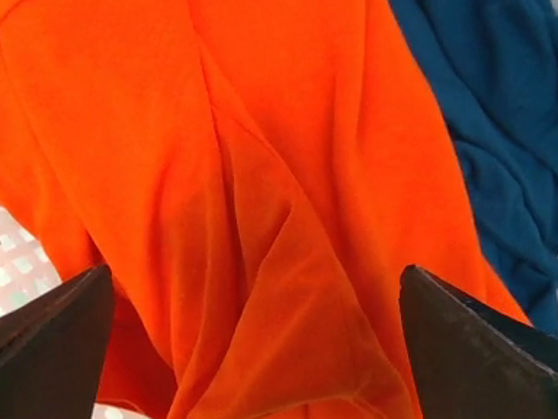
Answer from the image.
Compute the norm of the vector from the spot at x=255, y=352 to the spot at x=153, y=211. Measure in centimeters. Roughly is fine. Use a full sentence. A string stretched from the spot at x=255, y=352 to the spot at x=153, y=211 would measure 5cm.
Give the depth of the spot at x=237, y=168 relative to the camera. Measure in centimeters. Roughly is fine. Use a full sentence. The distance between the lens and the spot at x=237, y=168 is 16cm.
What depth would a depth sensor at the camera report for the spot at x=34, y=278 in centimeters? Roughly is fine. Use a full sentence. The spot at x=34, y=278 lies at roughly 20cm from the camera.
